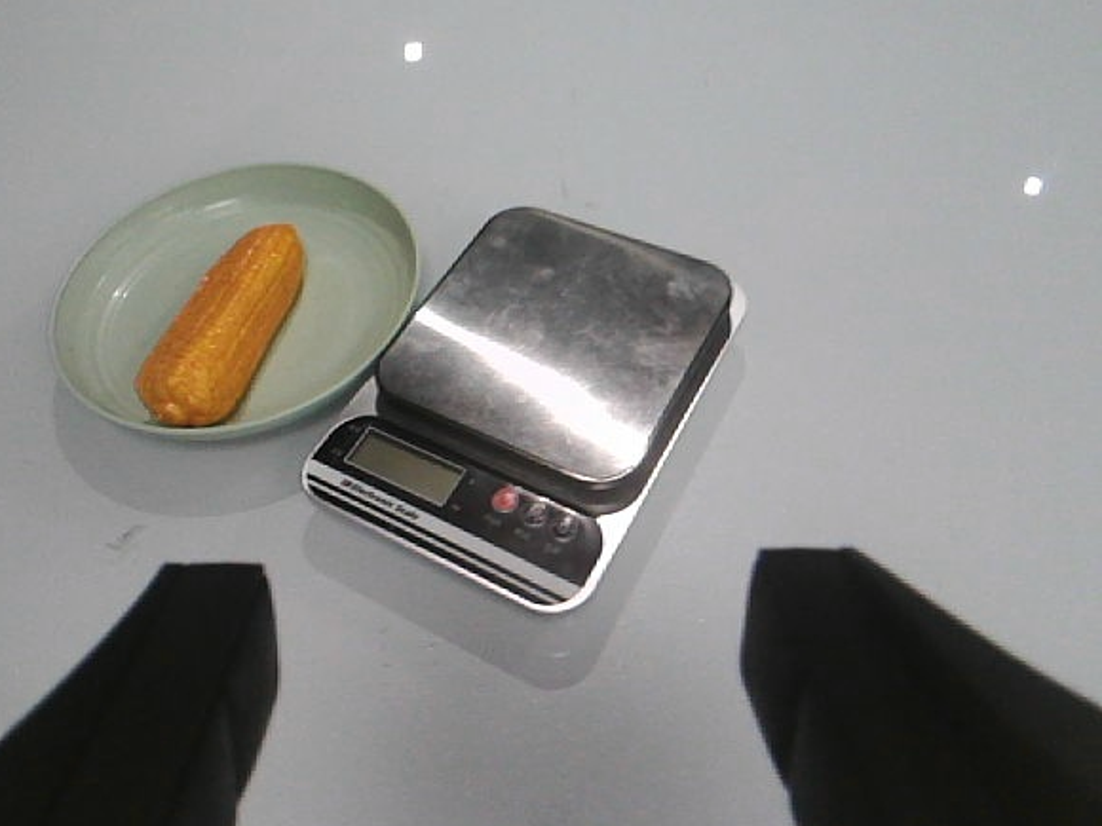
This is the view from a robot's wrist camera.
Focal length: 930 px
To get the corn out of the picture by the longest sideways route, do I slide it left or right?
Right.
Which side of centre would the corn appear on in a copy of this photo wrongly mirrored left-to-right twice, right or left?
Left.
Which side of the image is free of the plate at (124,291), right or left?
Right.
